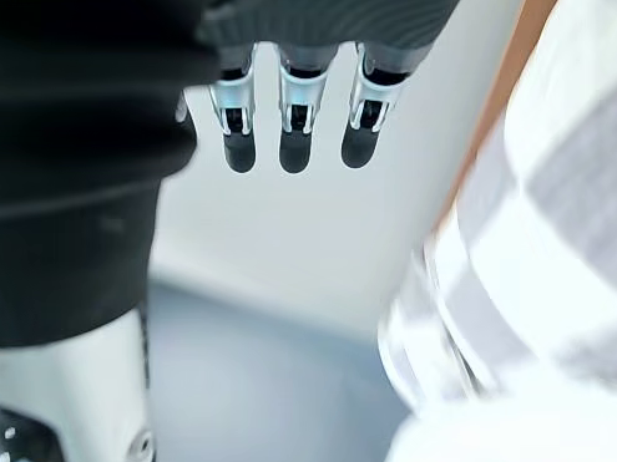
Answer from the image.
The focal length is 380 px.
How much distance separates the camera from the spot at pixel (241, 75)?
13.5 cm

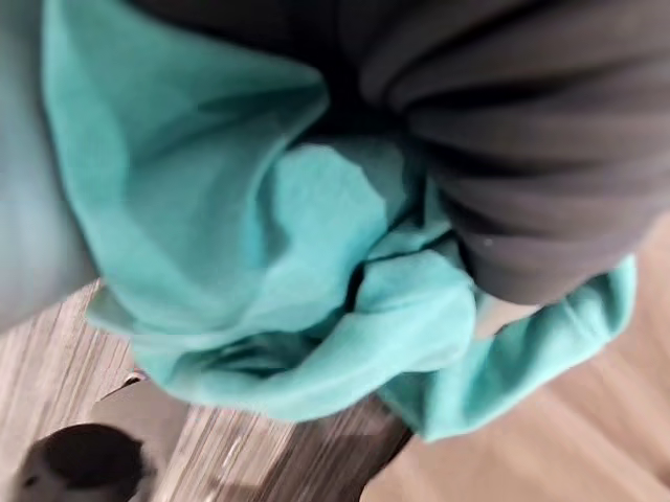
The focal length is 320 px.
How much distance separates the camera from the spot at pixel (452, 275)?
10.5 cm

